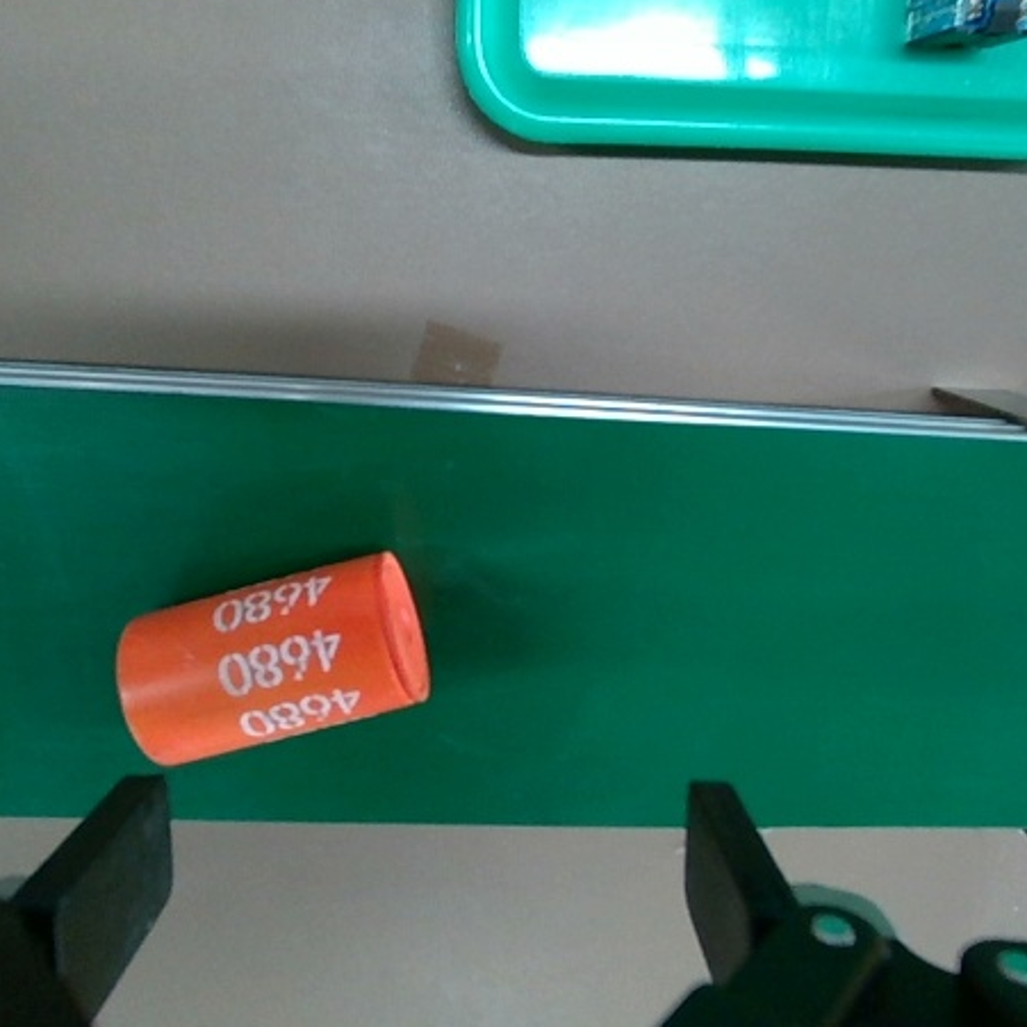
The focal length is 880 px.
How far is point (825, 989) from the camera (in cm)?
9.4
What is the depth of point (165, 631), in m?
0.254
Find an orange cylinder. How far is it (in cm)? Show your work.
Location: (304, 652)
Edges: (122, 698), (418, 624)
Size in the image = sqrt((418 - 122)^2 + (698 - 624)^2) = 305 px
Real size ≈ 8.6 cm
Distance from the camera = focal length * real size / size in the image = 880 * 8.6 / 305 = 24.8 cm
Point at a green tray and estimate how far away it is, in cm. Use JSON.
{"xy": [759, 42], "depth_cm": 29.8}
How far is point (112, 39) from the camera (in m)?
0.286
